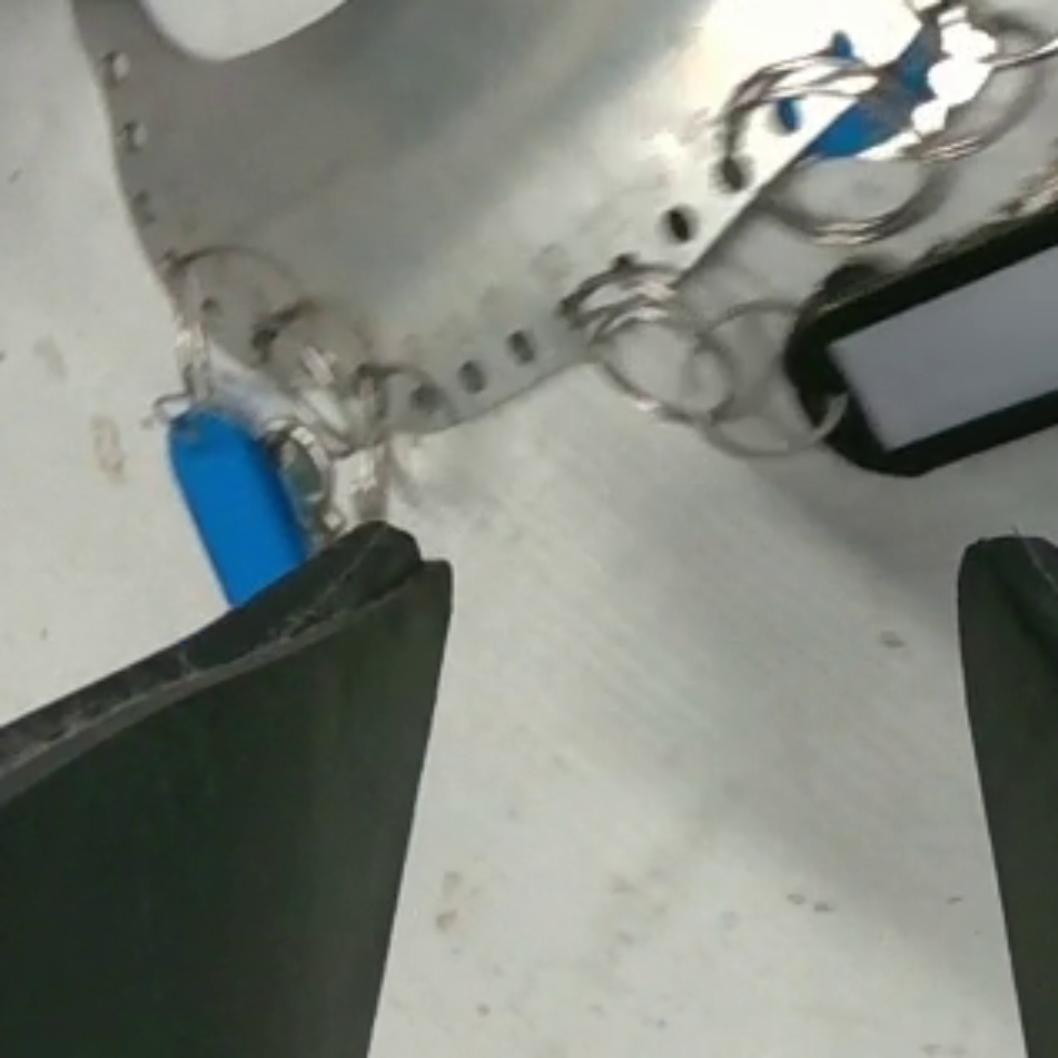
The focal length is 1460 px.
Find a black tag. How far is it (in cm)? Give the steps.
Pixel: (1006, 342)
Edge pixels: (971, 234), (1039, 429)
Apparent size = √((1039 − 971)² + (429 − 234)²) = 207 px
Real size ≈ 2.2 cm
Depth = focal length × real size ÷ apparent size = 1460 × 2.2 ÷ 207 = 15.5 cm
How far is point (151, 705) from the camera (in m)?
0.093
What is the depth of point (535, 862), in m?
0.220
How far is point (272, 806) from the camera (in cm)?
9.3
